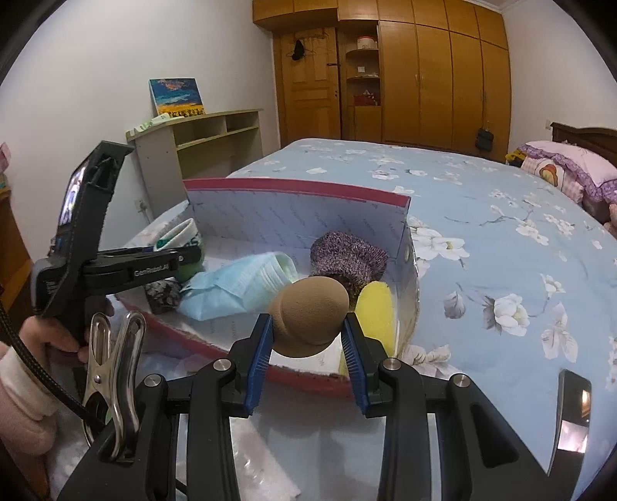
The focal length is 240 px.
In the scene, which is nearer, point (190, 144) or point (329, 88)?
point (190, 144)

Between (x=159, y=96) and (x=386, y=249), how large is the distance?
177.0 cm

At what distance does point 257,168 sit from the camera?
0.704 m

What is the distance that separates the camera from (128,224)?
3.848 ft

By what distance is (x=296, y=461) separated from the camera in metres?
0.120

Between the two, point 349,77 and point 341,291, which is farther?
point 349,77

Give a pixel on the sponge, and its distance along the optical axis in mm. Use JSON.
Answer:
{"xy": [311, 312], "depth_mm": 110}

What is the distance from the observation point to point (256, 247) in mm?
299

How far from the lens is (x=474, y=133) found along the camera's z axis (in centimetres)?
196.1

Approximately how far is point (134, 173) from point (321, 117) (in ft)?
8.494

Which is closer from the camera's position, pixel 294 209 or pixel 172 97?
pixel 294 209

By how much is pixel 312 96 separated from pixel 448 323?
3.421 m

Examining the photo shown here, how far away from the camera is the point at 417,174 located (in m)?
0.626

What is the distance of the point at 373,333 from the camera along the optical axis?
0.417 ft

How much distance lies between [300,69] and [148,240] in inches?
133.03

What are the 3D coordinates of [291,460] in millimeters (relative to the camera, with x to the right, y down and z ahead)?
(-13, 141, 120)

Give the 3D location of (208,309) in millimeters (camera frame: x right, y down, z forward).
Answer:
(-90, 46, 195)

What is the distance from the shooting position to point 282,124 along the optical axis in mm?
3094
